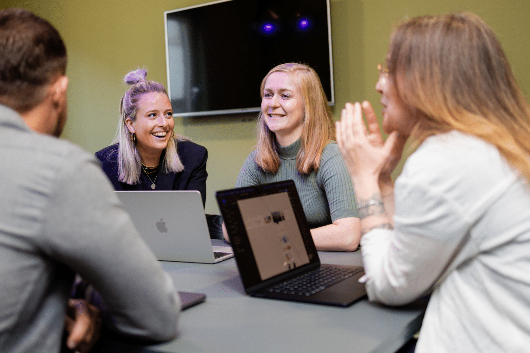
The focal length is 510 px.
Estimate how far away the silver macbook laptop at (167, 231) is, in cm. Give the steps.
Edge pixels: (115, 192), (232, 256)
True span: about 39.3 cm
Apparent span = sqrt((232 - 115)^2 + (256 - 192)^2) = 133 px
Depth = focal length * true span / apparent span = 510 * 39.3 / 133 = 150.7 cm
